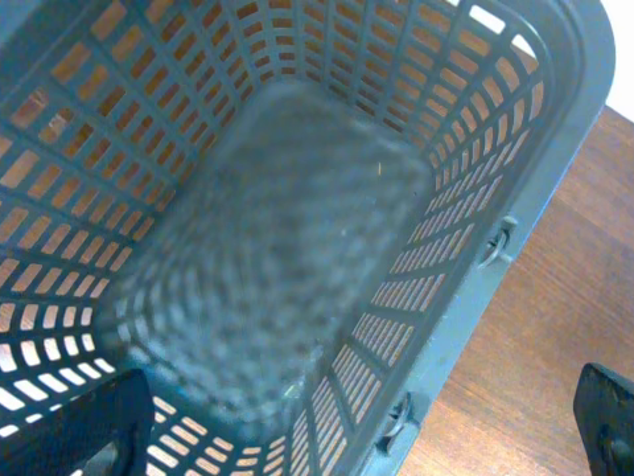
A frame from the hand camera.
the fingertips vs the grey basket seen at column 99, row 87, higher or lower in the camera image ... lower
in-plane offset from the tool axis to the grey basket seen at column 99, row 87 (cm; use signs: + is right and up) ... (-18.6, 3.7)
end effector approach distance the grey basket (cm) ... 23.9
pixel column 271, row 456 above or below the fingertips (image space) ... below
